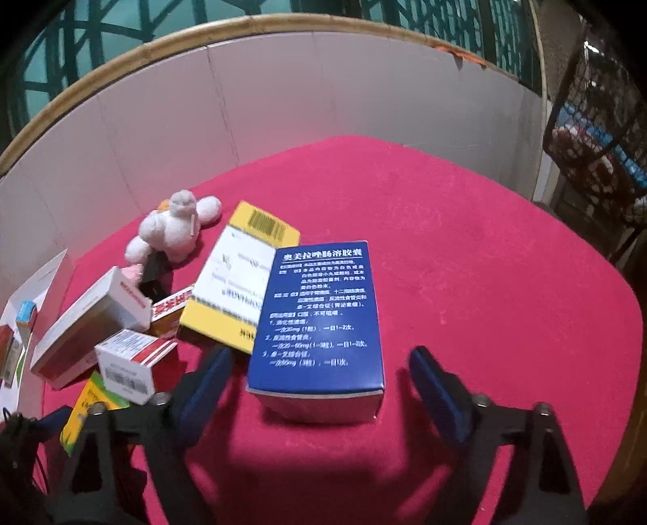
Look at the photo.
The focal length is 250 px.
Prompt: am i right that the blue medicine box near (320, 319) is further from camera than the worktop near (465, 250)
(yes/no)
Response: No.

Prompt: What is the true 3D distance from the blue medicine box near (320, 319) to the worktop near (465, 250), in cm? Just the number.
Response: 15.7

Prompt: Measure point (465, 274) to point (445, 262), straight line. [cm] Just the number.
Response: 1.9

Prompt: Given point (146, 247) and point (447, 269), return the one farther from the camera.
Response: point (146, 247)

Prompt: Is point (314, 153) more than 60 cm from where the picture was taken? (yes/no)
Response: No.

Prompt: Measure how much further back point (271, 129) is relative to point (445, 262). [cm] Just the number.
Response: 20.6

